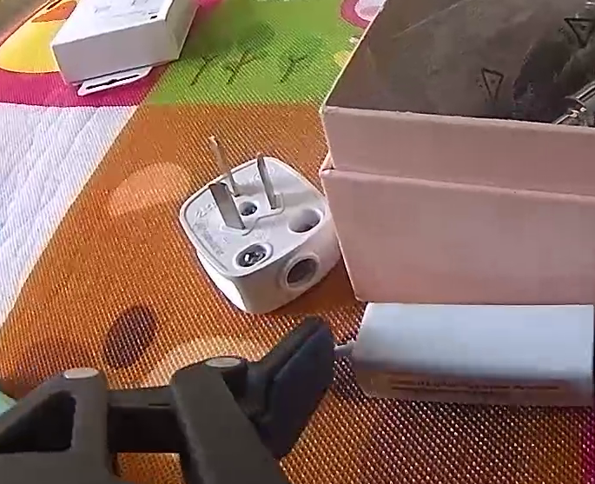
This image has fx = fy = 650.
Query: Which has the larger depth value, the point at column 498, row 427 or the point at column 175, row 27?
Result: point at column 175, row 27
Query: Which has the larger depth value, the point at column 343, row 149 or the point at column 102, row 0?
Result: point at column 102, row 0
Query: Which has the larger depth value, the point at column 132, row 52 or the point at column 136, row 202?
Result: point at column 132, row 52
